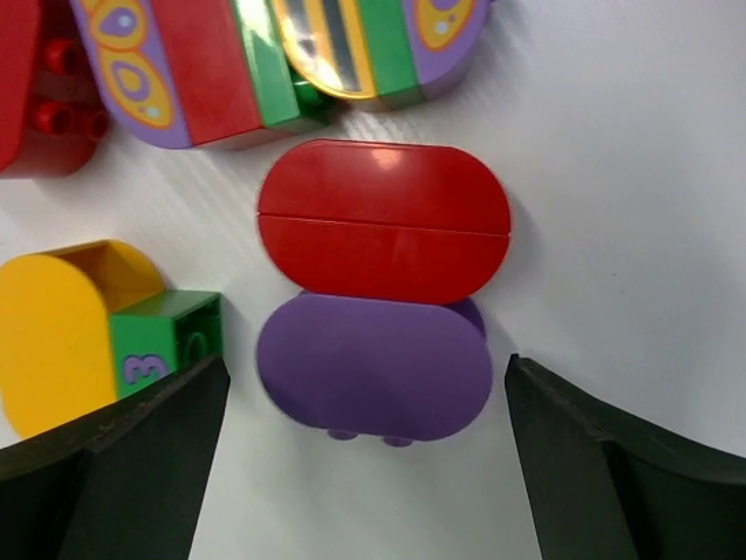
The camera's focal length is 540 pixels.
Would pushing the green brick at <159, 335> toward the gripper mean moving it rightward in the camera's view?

Yes

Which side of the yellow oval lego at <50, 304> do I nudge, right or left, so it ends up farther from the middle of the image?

Right

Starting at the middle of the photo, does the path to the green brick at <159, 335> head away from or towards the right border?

Away from

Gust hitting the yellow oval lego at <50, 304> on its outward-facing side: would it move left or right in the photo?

Right

